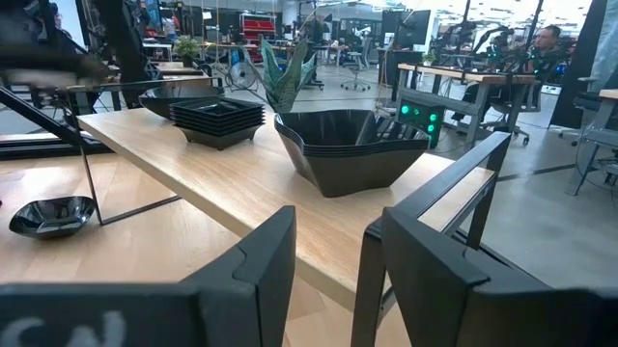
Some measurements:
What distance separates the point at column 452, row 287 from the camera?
0.06 m

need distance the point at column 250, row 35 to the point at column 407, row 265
4.14 m

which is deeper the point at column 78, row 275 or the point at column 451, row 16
the point at column 451, row 16

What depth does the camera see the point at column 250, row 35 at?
3.78 m

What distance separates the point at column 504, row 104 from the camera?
3.06 m

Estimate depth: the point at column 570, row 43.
3.26 m

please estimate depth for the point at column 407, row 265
0.08 m

